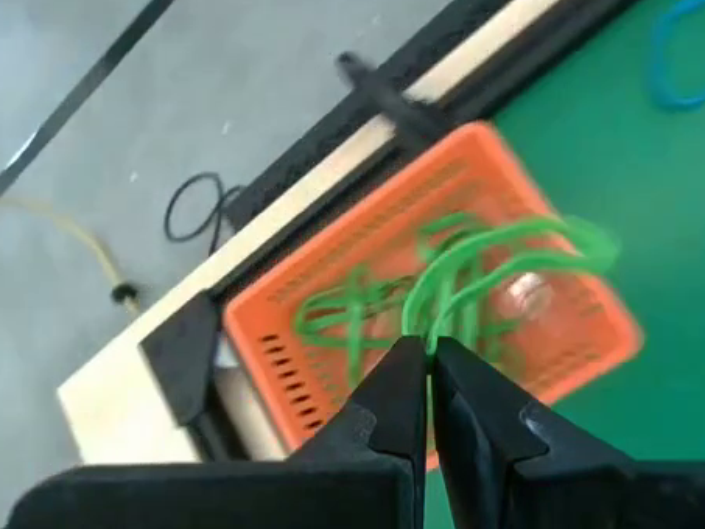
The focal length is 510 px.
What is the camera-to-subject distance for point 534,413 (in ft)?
0.223

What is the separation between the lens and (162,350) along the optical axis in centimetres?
31.2

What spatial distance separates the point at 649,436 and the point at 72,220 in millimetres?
1688

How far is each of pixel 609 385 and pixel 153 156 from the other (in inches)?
56.85

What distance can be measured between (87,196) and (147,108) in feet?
1.071

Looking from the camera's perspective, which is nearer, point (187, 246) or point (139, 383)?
point (139, 383)

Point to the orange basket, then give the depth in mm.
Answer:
(338,357), 280 mm

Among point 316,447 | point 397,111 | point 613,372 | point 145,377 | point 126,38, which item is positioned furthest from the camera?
point 126,38

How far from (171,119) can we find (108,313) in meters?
0.580

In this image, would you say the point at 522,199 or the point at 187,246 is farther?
the point at 187,246

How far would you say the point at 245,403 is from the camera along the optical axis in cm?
30.4

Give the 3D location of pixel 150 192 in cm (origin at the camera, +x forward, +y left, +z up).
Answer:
(144.3, 56.4, 20.2)

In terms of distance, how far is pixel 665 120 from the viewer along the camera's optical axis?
0.230 metres

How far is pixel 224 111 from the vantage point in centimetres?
135.4

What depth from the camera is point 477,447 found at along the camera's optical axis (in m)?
0.070

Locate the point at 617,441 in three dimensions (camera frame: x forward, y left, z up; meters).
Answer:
(0.225, -0.123, -0.082)

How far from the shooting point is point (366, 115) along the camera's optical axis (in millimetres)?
289

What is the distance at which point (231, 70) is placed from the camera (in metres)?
1.361
